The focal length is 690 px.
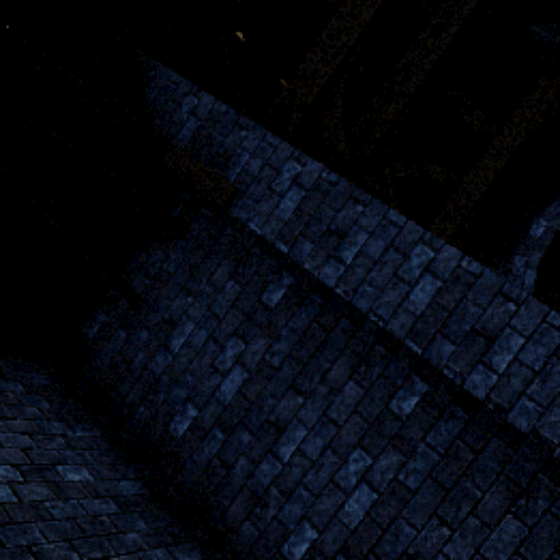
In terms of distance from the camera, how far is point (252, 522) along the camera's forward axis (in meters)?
5.92

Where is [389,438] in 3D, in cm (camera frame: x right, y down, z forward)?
(87, 127, 557)

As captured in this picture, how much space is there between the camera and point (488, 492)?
5.16 m

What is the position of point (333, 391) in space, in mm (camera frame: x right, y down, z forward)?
(447, 943, 5868)

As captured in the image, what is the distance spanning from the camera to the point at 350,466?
5657 millimetres

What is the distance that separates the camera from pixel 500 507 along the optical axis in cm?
510

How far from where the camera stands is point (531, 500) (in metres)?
5.02

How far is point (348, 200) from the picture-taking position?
19.3 ft

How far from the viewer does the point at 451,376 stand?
5.21 m

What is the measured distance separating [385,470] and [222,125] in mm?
3544

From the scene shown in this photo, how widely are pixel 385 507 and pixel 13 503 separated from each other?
2.78m

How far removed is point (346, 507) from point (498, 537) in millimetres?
1175

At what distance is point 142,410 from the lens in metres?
6.69

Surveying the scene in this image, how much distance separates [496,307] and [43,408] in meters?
4.08

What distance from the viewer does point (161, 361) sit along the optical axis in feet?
22.0

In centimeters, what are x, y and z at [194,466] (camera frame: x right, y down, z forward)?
(-79, 170, 629)
